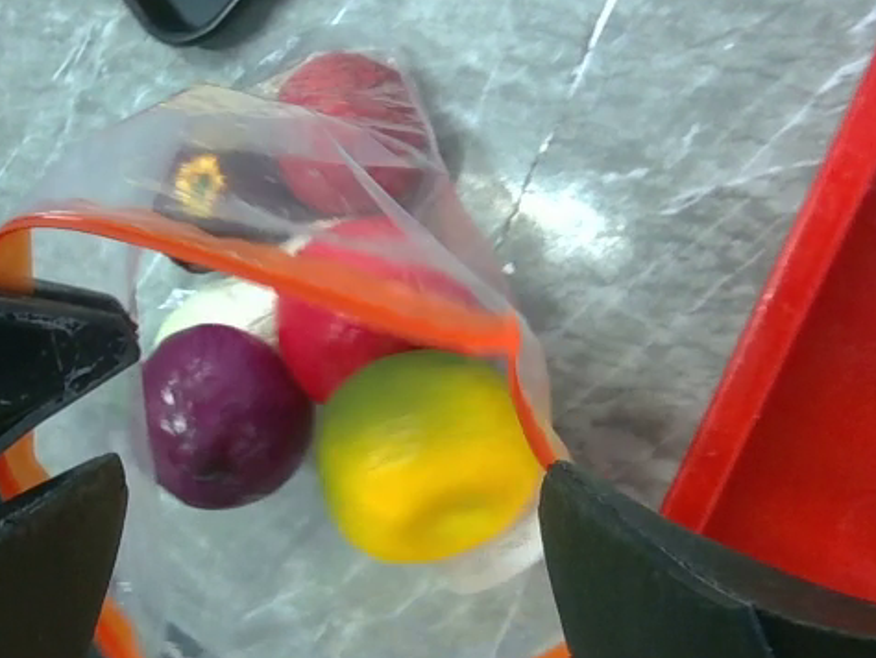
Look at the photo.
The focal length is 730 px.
Q1. I want to know how far the round yellow fruit is from the camera. Answer in cm. Leave out the unit.
A1. 20.8

Q2. From the wrist camera, does the red tray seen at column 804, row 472 show up left or right of the gripper?
A2. right

Q3. What's the forward offset of the red tray from the fingertips along the tool axis? Answer in cm. Leave out the unit.
A3. 7.3

